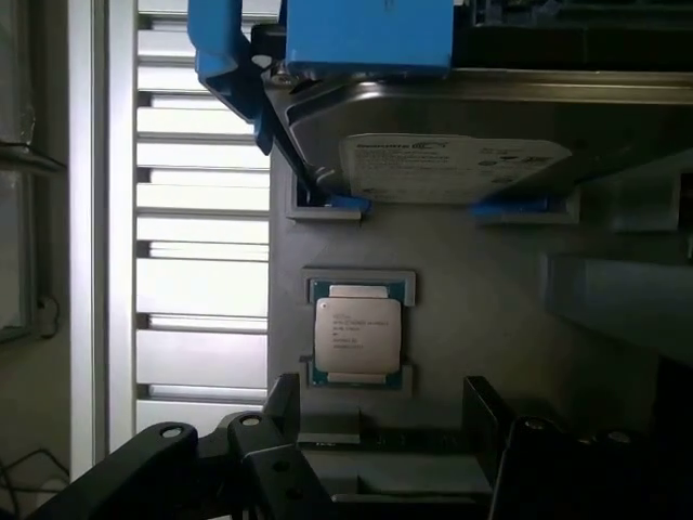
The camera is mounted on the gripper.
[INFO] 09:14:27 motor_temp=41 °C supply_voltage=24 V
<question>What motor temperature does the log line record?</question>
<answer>41 °C</answer>
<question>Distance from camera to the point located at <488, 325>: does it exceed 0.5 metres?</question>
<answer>no</answer>
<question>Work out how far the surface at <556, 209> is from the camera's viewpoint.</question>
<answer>0.187 metres</answer>
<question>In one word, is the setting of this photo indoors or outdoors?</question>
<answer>Indoors</answer>
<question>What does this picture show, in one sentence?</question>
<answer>A robot's or gripper's view looks down on a computer processor seated in a grey holder, with a hard drive and blue plastic parts above it and black gripper fingers at the bottom.</answer>
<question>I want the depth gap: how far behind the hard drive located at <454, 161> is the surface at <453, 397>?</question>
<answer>0.101 metres</answer>
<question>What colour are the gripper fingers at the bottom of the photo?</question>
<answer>The gripper fingers are black.</answer>
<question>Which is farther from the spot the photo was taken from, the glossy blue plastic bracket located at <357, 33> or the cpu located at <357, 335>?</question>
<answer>the cpu</answer>
